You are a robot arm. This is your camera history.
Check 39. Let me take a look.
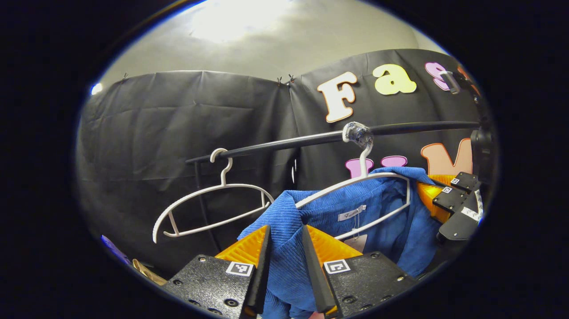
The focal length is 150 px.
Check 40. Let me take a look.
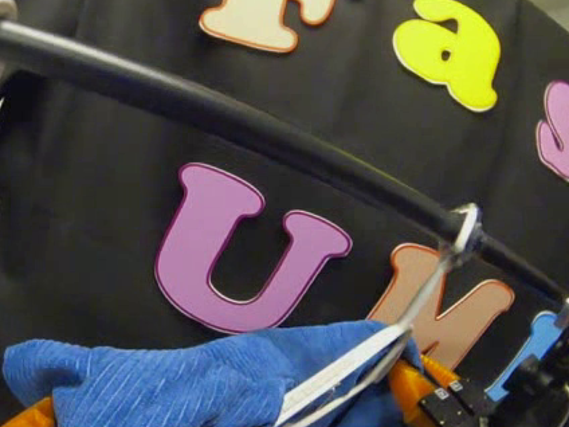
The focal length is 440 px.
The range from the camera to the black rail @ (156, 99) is 13 centimetres.
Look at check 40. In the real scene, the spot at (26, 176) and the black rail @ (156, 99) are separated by 63 centimetres, point to point.
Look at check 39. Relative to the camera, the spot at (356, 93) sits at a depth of 56 centimetres.
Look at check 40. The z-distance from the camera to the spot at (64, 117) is 62 centimetres.
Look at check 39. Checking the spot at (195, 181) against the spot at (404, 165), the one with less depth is the spot at (404, 165).
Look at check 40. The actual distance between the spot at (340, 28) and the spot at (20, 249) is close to 72 centimetres.
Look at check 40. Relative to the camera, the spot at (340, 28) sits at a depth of 68 centimetres.
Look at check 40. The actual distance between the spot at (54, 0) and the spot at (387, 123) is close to 60 centimetres.
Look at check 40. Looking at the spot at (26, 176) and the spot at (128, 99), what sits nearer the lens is the spot at (128, 99).
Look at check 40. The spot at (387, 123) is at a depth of 71 centimetres.
